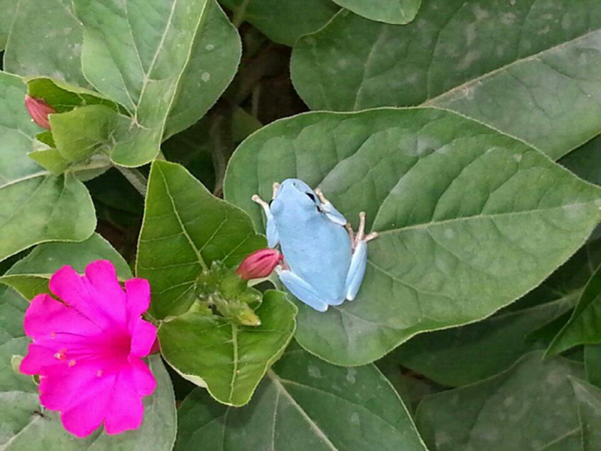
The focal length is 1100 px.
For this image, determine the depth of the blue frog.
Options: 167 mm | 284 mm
284 mm
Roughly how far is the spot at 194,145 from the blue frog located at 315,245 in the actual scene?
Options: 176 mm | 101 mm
101 mm
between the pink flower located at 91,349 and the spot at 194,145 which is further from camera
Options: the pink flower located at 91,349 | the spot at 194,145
the spot at 194,145
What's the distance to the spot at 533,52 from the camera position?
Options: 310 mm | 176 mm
310 mm
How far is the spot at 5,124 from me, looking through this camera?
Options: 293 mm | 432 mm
293 mm
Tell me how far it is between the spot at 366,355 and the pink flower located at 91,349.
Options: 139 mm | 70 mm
70 mm
